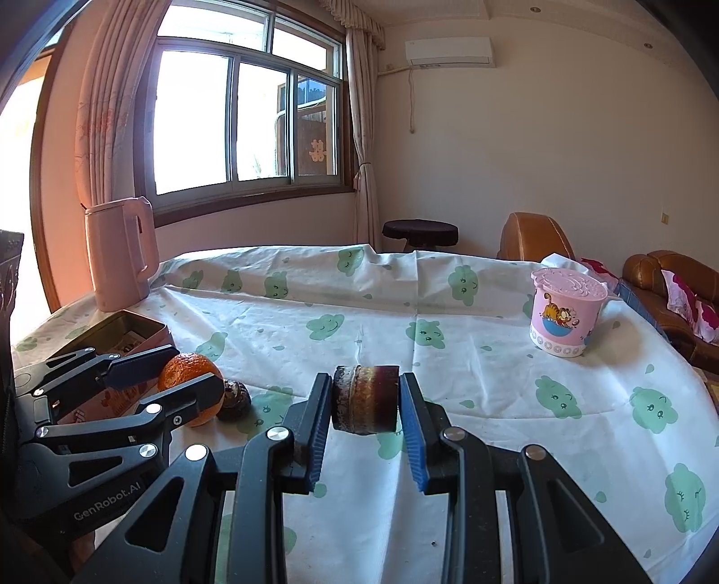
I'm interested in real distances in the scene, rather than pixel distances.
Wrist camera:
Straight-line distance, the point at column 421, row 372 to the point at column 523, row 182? approximately 2.286 m
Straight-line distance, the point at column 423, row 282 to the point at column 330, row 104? approximately 2.286 m
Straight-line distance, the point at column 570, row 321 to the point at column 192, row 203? approximately 1.509 m
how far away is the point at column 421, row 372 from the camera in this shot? approximately 0.252 m
